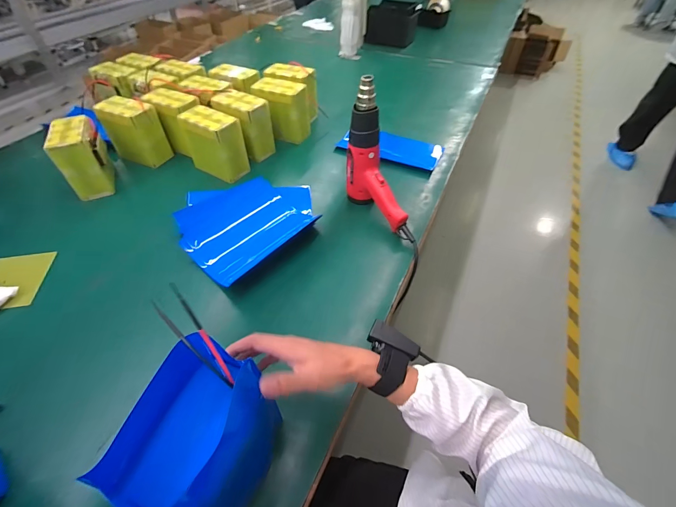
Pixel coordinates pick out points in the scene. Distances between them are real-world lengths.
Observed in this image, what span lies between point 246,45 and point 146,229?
3.842ft

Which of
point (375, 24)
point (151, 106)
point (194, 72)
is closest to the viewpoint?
point (151, 106)

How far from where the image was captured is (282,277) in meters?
0.632

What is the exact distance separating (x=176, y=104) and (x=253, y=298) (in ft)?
1.872

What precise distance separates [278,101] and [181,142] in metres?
0.278

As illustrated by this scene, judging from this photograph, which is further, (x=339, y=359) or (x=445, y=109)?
(x=445, y=109)

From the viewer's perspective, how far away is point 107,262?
65.8cm

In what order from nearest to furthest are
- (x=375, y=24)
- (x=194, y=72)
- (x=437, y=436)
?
(x=437, y=436) → (x=194, y=72) → (x=375, y=24)

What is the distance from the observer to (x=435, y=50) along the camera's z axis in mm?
1745

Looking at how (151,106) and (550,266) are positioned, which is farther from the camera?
(550,266)

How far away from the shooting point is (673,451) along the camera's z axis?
5.021 ft

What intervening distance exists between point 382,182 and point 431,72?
0.891 meters

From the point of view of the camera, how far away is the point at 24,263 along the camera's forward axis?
662 millimetres

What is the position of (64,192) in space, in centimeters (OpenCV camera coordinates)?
(-87.4, -19.4, 104.9)

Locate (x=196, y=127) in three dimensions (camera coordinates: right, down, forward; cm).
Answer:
(-32.8, -29.2, 76.1)

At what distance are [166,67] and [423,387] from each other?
1.120 metres

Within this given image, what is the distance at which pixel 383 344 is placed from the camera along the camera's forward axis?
43.3 cm

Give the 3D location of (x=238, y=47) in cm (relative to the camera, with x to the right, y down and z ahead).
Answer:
(-44.7, -92.7, 148.2)

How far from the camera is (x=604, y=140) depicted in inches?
86.96

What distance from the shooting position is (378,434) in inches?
42.55

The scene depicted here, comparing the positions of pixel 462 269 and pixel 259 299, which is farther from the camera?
pixel 462 269

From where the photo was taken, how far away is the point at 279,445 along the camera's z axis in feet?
1.481

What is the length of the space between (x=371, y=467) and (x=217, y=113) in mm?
842
